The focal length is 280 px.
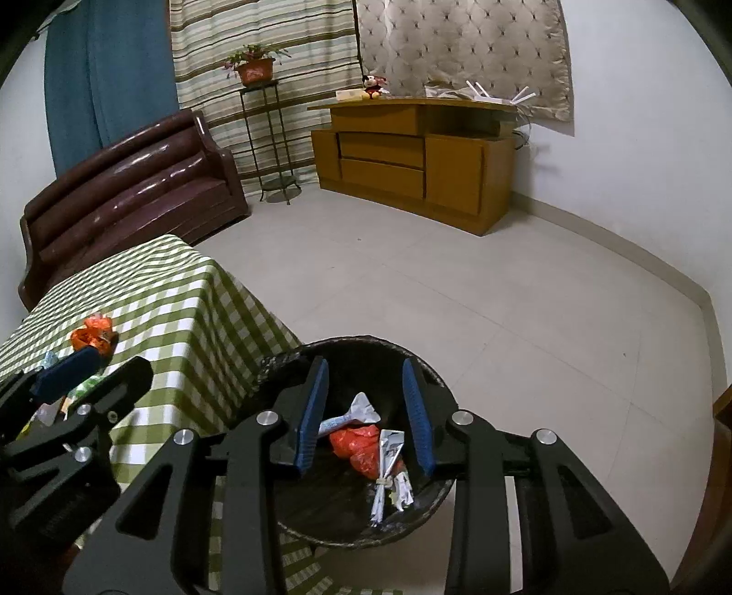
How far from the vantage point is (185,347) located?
174mm

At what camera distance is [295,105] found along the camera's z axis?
1.75 m

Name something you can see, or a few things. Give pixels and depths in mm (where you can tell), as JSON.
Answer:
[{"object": "tied silver wrapper", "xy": [389, 467], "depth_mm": 253}, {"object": "orange wrapper", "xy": [357, 446], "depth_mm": 281}, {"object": "white milk-powder pouch", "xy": [352, 412], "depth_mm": 314}, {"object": "black trash bin", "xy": [426, 366]}]

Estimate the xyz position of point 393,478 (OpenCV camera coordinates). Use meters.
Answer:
(0.029, 0.193, 0.255)

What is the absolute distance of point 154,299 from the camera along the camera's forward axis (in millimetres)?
219

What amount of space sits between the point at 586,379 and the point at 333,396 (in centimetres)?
81.2

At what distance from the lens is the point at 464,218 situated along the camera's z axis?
52.08 inches

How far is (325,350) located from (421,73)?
1893 millimetres

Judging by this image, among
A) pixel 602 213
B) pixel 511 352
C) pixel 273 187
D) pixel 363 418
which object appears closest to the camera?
pixel 363 418

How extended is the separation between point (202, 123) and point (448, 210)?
197.1 centimetres

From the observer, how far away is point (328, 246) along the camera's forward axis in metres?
1.38

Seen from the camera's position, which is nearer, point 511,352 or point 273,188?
point 511,352

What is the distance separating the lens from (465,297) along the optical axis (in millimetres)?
1010

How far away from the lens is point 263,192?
2.02m

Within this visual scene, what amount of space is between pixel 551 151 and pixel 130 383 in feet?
5.86

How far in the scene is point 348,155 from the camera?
64.44 inches

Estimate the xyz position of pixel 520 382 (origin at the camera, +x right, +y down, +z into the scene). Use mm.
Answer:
(449, 248, 710)

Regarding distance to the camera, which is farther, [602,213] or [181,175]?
[181,175]
